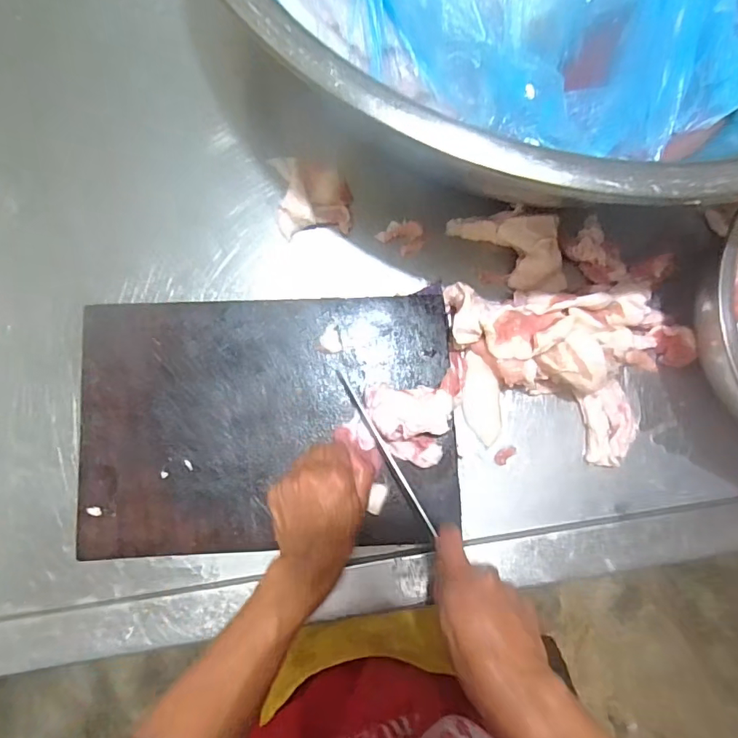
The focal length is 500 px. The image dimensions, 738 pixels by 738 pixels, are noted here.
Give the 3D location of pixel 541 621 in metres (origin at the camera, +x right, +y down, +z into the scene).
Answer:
(0.453, 0.661, 1.299)

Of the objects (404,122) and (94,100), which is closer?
(404,122)

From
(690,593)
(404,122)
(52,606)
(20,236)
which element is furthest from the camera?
(690,593)

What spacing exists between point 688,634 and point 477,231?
138.1 centimetres

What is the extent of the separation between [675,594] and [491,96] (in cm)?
138.7

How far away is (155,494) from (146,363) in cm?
13.2

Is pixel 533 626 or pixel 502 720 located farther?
pixel 533 626

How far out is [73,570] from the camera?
502mm

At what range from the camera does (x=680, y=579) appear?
1.324 m

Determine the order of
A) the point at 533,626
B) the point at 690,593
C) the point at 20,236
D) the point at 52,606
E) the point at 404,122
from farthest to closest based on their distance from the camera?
1. the point at 690,593
2. the point at 20,236
3. the point at 52,606
4. the point at 533,626
5. the point at 404,122

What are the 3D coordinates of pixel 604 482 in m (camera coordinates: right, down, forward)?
(0.252, 0.122, 0.529)

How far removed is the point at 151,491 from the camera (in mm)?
487

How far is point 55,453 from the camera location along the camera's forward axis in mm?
520

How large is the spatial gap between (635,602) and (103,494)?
54.13 inches

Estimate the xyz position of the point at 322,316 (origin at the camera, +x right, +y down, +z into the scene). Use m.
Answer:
(-0.048, -0.054, 0.514)

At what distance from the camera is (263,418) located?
50.4 cm

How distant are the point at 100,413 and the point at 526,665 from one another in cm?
44.6

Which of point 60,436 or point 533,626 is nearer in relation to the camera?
point 533,626

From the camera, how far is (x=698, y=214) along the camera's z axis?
0.567 meters

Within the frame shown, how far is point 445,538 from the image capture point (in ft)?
1.426

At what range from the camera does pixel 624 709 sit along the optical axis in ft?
4.216

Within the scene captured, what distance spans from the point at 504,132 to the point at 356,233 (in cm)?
19.1

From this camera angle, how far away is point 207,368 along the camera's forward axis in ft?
1.654
